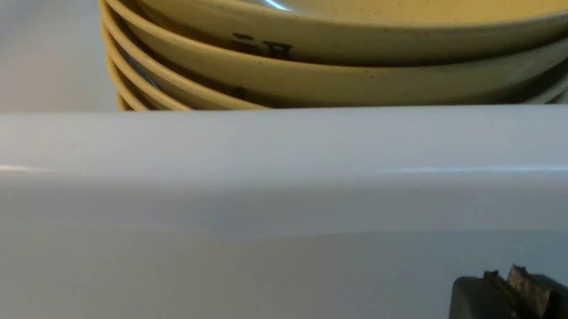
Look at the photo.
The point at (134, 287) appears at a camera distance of 0.19 m.
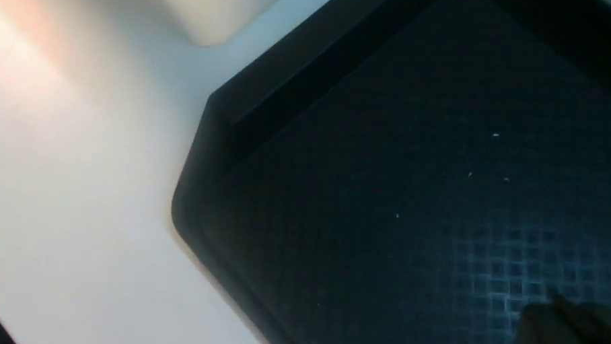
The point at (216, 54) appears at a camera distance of 0.43 m.
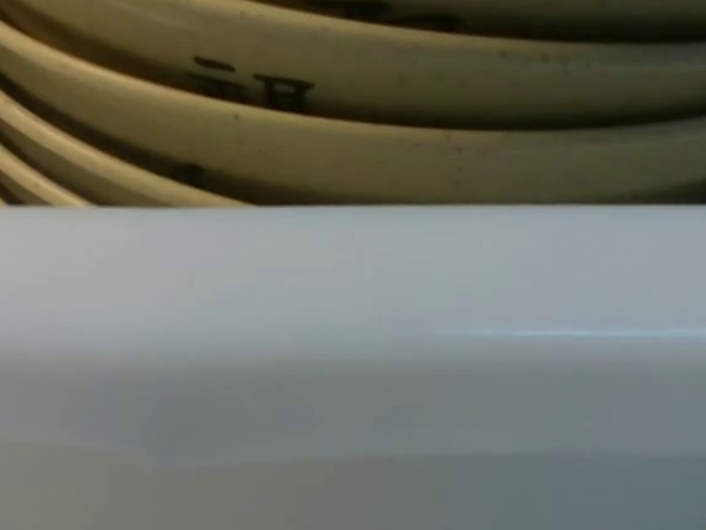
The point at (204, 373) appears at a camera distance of 0.13 m.
